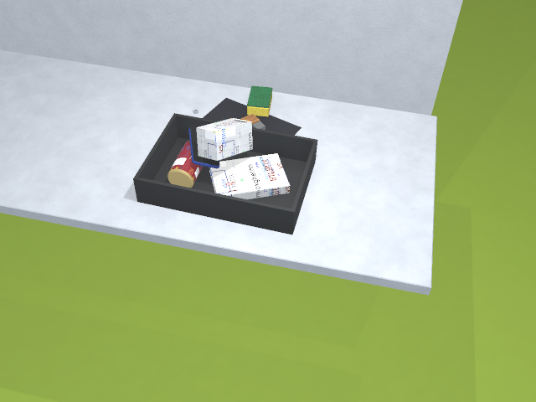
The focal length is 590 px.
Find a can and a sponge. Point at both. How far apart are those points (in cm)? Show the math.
Can: at (184, 168), depth ≈ 138.9 cm
Sponge: at (260, 100), depth ≈ 164.1 cm
Difference in the image plane ≈ 26.7 cm
Depth difference = 164.1 − 138.9 = 25.2 cm
Distance = √(difference in the image plane² + depth difference²) = √(26.7² + 25.2²) = 36.7 cm
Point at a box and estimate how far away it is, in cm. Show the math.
Pixel: (224, 138)
Edge pixels: (198, 146), (251, 132)
Size in the image = √((251 − 198)² + (146 − 132)²) = 55 px
Real size ≈ 13.5 cm
Distance = focal length × real size ÷ size in the image = 590 × 13.5 ÷ 55 = 144.8 cm
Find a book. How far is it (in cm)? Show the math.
Pixel: (250, 177)
Edge pixels: (213, 183), (285, 173)
Size in the image = √((285 − 213)² + (183 − 173)²) = 73 px
Real size ≈ 17.9 cm
Distance = focal length × real size ÷ size in the image = 590 × 17.9 ÷ 73 = 144.7 cm
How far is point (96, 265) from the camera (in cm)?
245.0
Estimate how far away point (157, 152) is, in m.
1.440
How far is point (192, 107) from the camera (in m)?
1.671
